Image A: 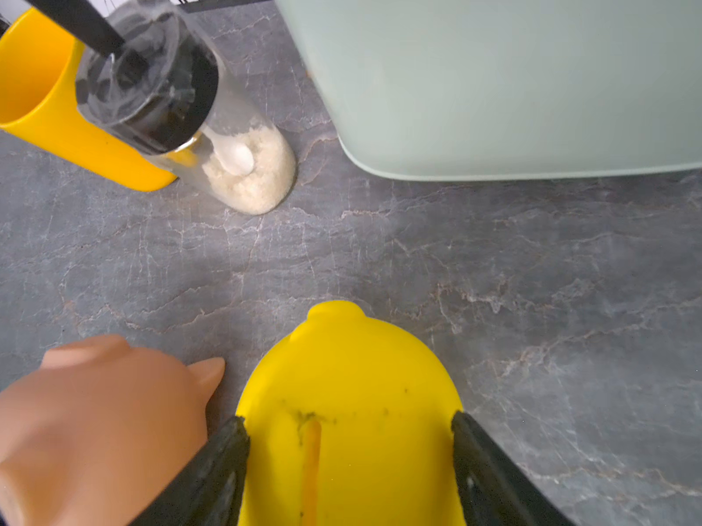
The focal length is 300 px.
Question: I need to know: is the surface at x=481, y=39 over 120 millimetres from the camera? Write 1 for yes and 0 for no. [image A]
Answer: 0

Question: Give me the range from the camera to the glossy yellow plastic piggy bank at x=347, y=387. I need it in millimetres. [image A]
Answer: Approx. 94 millimetres

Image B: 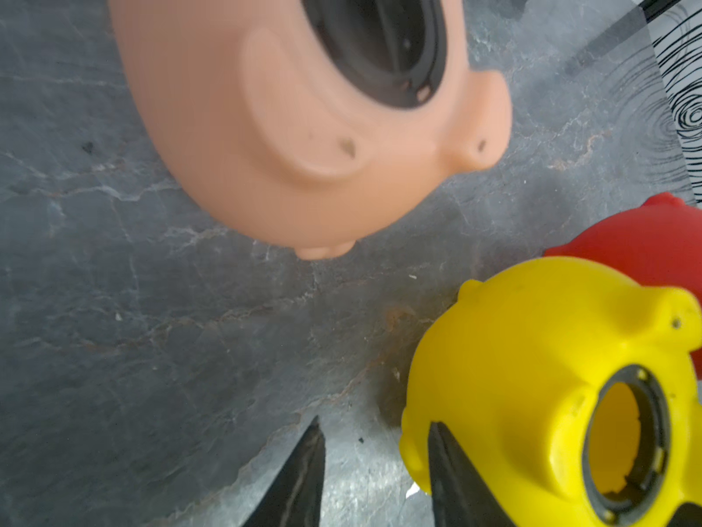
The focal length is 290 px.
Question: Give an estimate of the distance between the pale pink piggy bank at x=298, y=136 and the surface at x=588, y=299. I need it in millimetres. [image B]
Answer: Approx. 98 millimetres

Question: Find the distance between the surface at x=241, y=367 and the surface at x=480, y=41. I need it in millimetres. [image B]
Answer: Approx. 299 millimetres

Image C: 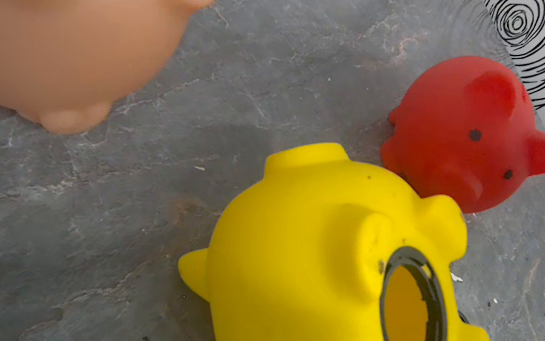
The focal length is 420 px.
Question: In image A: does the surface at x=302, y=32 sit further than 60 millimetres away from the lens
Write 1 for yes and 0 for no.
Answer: 1

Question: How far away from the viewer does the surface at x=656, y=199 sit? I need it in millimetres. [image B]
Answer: Approx. 189 millimetres

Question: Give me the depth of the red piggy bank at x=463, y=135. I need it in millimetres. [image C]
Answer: Approx. 271 millimetres

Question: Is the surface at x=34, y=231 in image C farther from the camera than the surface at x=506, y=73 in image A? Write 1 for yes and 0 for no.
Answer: 1

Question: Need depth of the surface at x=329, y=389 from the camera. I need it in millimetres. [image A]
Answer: Approx. 93 millimetres

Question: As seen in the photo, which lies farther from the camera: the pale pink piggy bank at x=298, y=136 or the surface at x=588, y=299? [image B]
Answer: The surface at x=588, y=299

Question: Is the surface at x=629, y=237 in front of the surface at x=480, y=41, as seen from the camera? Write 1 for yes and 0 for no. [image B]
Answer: 1

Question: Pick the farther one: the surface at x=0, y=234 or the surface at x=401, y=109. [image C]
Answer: The surface at x=401, y=109

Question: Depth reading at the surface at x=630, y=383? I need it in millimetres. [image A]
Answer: Approx. 147 millimetres

